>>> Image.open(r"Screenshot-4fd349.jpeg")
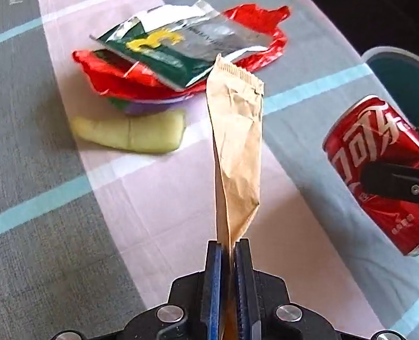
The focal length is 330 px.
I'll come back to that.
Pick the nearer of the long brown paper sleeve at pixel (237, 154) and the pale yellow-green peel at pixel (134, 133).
The nearer one is the long brown paper sleeve.

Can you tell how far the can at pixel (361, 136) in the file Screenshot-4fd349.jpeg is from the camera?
About 17.7 centimeters.

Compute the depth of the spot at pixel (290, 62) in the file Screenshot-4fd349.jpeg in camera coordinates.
I'd estimate 29.7 centimeters.

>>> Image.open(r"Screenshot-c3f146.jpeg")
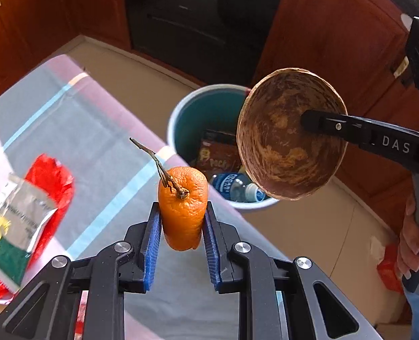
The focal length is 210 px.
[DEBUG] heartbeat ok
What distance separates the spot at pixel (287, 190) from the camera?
That's 16.4 centimeters.

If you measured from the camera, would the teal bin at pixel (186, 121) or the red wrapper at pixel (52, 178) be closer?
The closer one is the red wrapper.

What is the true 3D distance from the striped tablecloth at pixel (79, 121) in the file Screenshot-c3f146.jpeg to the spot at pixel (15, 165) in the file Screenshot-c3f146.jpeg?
Straight line: 12.0 centimeters.

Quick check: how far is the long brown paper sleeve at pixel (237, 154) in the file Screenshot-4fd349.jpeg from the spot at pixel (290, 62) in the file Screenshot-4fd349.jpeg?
About 19.2 centimeters, straight-line.

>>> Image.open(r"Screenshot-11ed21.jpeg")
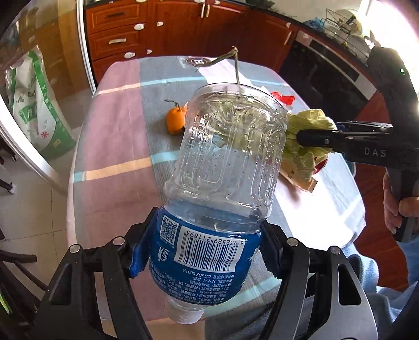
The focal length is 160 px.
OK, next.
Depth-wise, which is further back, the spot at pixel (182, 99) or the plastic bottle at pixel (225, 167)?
The spot at pixel (182, 99), by depth.

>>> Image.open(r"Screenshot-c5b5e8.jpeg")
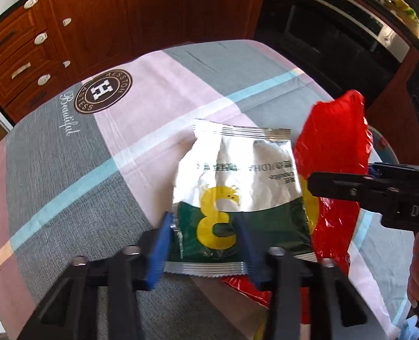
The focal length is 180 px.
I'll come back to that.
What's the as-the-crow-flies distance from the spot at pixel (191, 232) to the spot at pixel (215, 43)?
roughly 30.1 centimeters

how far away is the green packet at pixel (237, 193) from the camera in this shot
Its depth is about 13.4 centimeters.

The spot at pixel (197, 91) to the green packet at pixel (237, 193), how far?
Just about 12.5 centimeters.

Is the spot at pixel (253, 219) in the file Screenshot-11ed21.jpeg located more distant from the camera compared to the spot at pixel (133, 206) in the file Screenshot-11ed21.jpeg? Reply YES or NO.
NO

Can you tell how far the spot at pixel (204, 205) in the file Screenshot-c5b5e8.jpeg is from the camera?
Depth: 12.9 centimeters.

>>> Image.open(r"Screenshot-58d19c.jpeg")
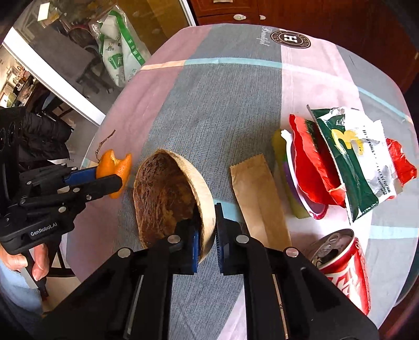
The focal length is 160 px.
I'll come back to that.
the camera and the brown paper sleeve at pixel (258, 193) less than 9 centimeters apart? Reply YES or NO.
NO

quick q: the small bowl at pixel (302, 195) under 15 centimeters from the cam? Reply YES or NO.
YES

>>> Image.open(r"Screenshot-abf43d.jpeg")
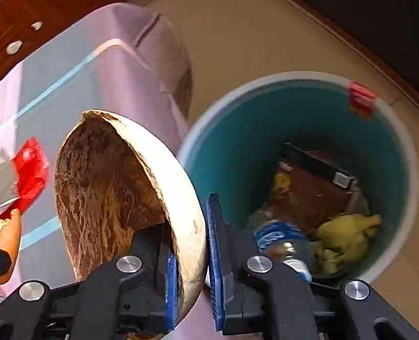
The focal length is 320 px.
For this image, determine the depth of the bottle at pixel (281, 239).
The bottle at pixel (281, 239) sits about 30.9 centimeters away.

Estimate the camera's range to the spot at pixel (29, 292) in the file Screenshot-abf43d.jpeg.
Approximately 6.6 centimeters.

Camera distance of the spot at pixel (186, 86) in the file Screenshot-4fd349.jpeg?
Maybe 22.2 centimeters.

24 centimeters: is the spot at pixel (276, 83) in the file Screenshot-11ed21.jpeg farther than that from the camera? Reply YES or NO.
YES

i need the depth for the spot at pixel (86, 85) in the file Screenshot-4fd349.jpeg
The spot at pixel (86, 85) in the file Screenshot-4fd349.jpeg sits about 26.2 centimeters away.

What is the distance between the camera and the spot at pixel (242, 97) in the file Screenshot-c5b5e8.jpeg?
19.4 centimeters, roughly.

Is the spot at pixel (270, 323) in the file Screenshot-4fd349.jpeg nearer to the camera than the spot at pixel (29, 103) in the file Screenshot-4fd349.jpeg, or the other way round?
The spot at pixel (270, 323) in the file Screenshot-4fd349.jpeg is nearer.

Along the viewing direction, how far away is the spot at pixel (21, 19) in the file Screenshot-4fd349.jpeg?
29.9 centimeters.

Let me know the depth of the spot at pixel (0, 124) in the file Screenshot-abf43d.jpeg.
Its depth is about 41.6 centimeters.

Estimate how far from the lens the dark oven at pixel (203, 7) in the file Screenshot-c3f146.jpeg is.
It's roughly 49.3 centimeters from the lens.

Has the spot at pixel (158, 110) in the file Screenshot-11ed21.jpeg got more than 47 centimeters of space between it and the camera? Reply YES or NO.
NO

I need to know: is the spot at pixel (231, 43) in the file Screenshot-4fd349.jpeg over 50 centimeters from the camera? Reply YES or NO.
NO

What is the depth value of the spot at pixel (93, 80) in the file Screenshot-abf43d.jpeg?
Somewhere near 35.7 centimeters.

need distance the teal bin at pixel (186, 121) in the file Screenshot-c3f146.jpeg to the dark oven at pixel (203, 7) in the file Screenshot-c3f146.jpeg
Just about 43.1 centimeters.

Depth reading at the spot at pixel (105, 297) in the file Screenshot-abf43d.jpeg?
About 6.8 centimeters from the camera.

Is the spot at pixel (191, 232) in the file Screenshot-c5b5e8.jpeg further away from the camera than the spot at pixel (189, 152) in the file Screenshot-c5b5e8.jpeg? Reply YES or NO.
NO

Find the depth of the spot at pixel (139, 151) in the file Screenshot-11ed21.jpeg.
Roughly 22.0 centimeters from the viewpoint.

